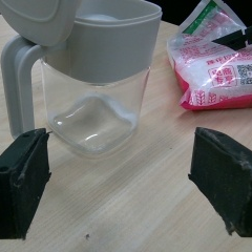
Estimate depth: the pink bag seen at (238, 74). (Unit: mm) Number only.
237
Estimate the distance between the camera and pixel (231, 72). (Unit: mm) Number only.
239
i need the depth for pixel (174, 82)
(Unit: mm) Number only.
300
Is the camera more than 80mm away from pixel (90, 69)?
yep
